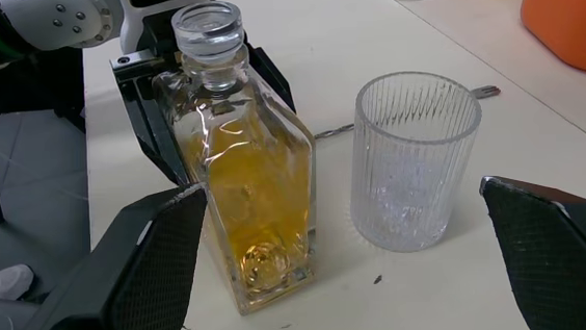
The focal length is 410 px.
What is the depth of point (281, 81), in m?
0.251
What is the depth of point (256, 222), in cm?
20.2
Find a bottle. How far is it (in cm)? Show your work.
Location: (245, 146)
Opposite edges: (187, 169), (307, 130)
Size in pixels = √((307 − 187)² + (169 − 130)²) = 126 px
Physical size ≈ 5.8 cm
Depth = focal length × physical size / size in pixels = 410 × 5.8 / 126 = 18.9 cm
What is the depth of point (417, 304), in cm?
23.9
